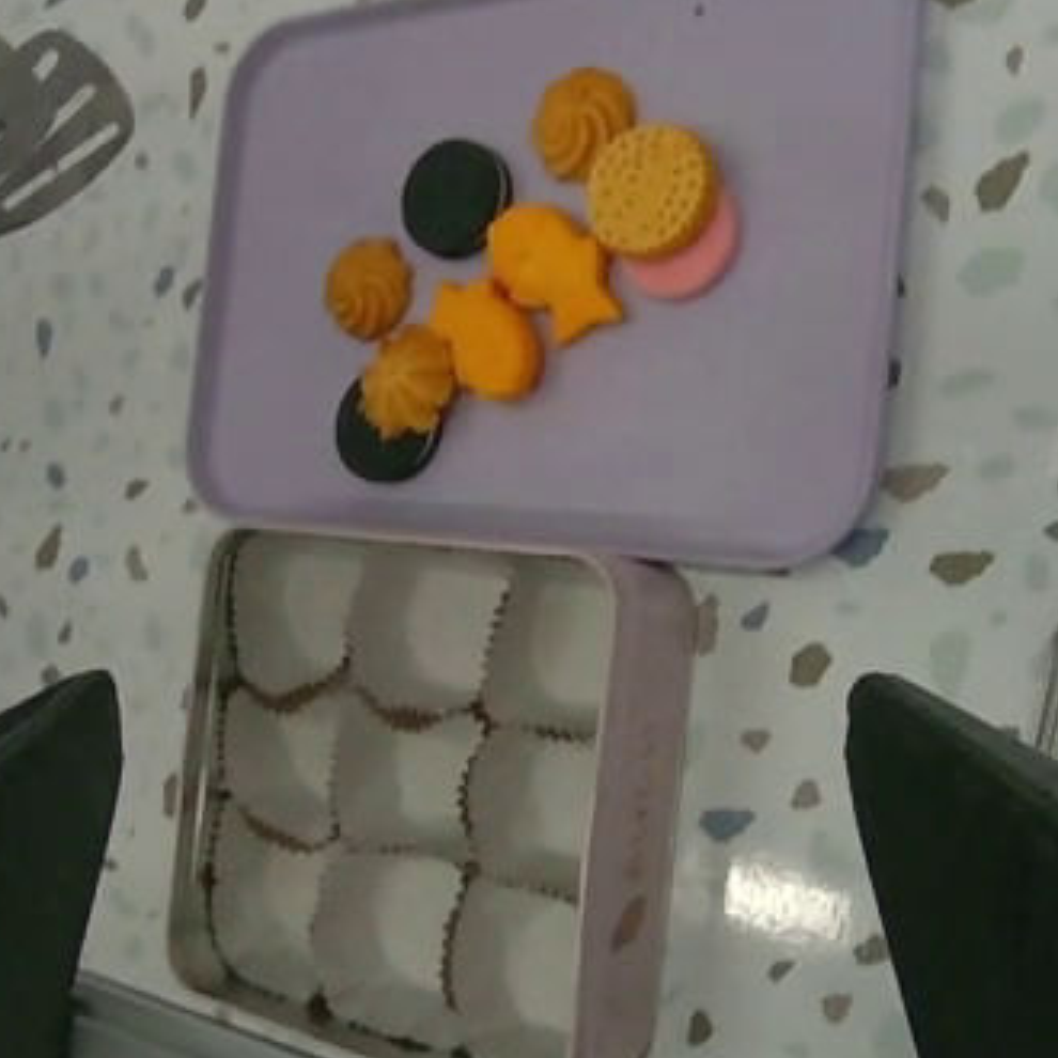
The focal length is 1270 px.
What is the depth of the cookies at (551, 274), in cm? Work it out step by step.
Real size ≈ 3.6 cm
Edge pixels: (521, 305), (591, 235)
Size in pixels = √((591 − 521)² + (305 − 235)²) = 99 px
Distance = focal length × real size ÷ size in pixels = 1270 × 3.6 ÷ 99 = 46.2 cm
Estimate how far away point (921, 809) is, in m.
0.12
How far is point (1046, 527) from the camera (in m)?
0.38
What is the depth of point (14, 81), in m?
0.38
